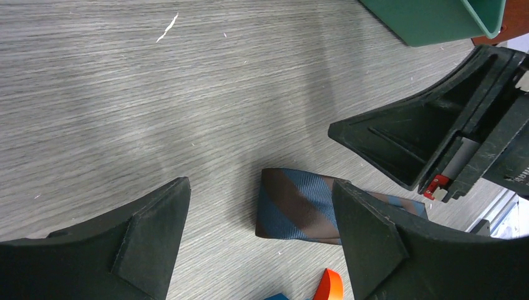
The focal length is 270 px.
The vertical direction in the picture that takes the green divided tray located at x=427, y=22 to the fabric located at x=294, y=203 is down.
Compared with the green divided tray located at x=427, y=22, the fabric located at x=294, y=203 sits to the left in the photo.
